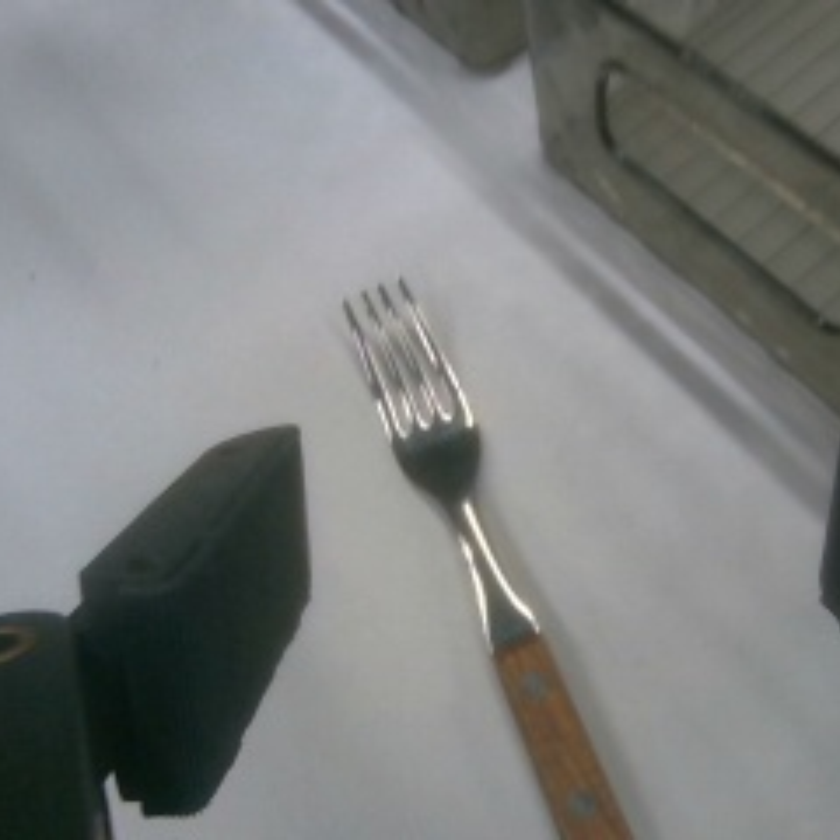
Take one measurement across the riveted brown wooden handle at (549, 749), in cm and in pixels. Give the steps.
Physical span ≈ 1.4 cm
Edge pixels: (530, 758), (585, 734)
Span in pixels = √((585 − 530)² + (758 − 734)²) = 60 px
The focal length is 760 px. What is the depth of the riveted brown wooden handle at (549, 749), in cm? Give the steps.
Distance = focal length × physical span / span in pixels = 760 × 1.4 / 60 = 17.7 cm
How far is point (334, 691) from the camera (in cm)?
19.3
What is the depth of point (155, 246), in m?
0.250
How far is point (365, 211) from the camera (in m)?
0.245
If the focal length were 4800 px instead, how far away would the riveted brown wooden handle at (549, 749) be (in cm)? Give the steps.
Distance = focal length × physical span / span in pixels = 4800 × 1.4 / 60 = 112.0 cm
